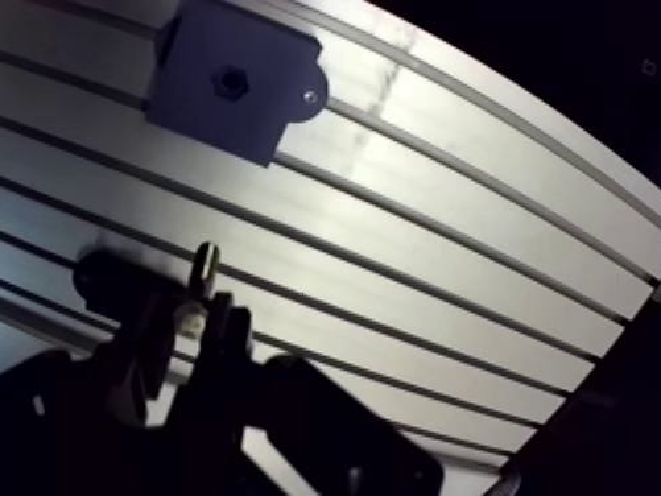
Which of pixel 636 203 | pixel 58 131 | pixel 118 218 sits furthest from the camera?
pixel 636 203

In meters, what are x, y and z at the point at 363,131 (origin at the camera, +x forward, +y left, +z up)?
(0.342, -0.023, 0.080)

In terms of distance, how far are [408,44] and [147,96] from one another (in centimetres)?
18.0

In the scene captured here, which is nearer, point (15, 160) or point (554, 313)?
point (15, 160)

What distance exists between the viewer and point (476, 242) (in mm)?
393

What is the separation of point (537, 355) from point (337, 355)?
19.4 centimetres

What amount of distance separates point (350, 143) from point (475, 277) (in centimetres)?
15.3

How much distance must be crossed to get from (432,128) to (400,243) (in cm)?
9.2

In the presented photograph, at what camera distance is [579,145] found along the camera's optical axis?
0.353m

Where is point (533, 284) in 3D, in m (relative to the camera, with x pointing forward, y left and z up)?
(0.410, -0.175, -0.030)

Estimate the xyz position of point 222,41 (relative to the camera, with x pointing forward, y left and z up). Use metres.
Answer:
(0.243, 0.054, 0.108)

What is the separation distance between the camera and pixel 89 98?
0.316 meters

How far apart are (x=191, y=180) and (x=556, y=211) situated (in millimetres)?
282

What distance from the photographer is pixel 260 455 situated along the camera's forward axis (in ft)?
1.561

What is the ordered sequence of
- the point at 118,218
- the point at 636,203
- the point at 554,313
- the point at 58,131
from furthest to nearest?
1. the point at 554,313
2. the point at 636,203
3. the point at 118,218
4. the point at 58,131

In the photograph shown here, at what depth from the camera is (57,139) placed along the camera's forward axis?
0.331 metres

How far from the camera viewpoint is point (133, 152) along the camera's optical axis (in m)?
0.337

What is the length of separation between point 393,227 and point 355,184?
44 mm

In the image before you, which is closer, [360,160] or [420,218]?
[360,160]

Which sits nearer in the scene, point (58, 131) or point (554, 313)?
point (58, 131)

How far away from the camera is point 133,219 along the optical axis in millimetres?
361

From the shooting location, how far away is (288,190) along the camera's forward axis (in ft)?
1.178

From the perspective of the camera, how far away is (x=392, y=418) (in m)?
0.475
